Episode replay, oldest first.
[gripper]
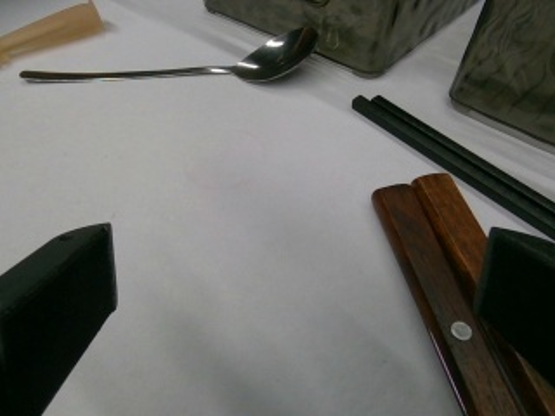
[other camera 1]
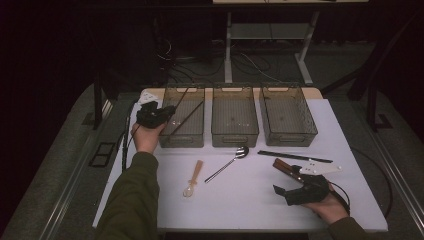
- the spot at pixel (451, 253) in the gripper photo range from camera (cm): 13.3
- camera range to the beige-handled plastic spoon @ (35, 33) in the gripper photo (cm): 24.0
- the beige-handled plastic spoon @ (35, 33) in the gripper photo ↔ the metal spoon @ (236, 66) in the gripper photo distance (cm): 14.4
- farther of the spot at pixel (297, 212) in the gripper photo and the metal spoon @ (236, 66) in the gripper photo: metal spoon @ (236, 66) in the gripper photo
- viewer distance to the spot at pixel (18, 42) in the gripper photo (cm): 23.8
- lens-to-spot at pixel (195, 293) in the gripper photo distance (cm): 13.5
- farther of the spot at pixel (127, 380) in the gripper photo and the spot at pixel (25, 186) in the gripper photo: spot at pixel (25, 186) in the gripper photo
